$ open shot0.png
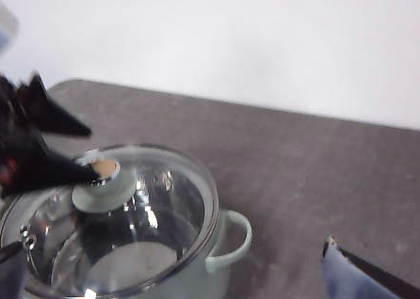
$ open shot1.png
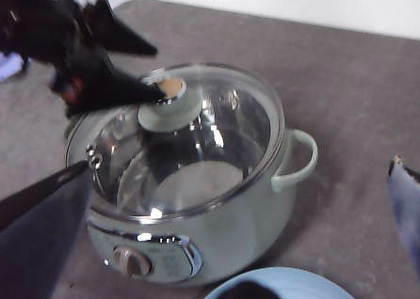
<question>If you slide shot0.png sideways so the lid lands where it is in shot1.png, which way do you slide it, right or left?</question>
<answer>right</answer>
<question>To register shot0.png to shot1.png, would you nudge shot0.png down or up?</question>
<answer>up</answer>
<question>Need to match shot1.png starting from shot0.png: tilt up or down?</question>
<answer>down</answer>
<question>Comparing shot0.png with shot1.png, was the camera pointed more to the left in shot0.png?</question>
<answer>no</answer>
